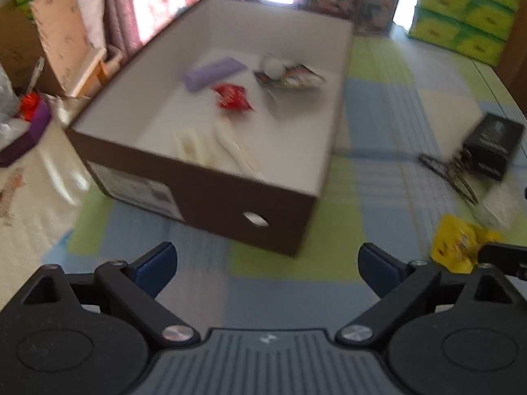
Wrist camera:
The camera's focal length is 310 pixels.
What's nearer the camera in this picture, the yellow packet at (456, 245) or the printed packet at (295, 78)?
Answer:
the yellow packet
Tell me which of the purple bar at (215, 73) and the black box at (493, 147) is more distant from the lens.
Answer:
the purple bar
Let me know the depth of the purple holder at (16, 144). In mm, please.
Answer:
approx. 664 millimeters
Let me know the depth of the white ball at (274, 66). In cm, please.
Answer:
approx. 44.6 centimeters
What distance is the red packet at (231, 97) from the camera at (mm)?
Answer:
approx. 401 millimeters
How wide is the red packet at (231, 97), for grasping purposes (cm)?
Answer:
approx. 4.0 centimeters
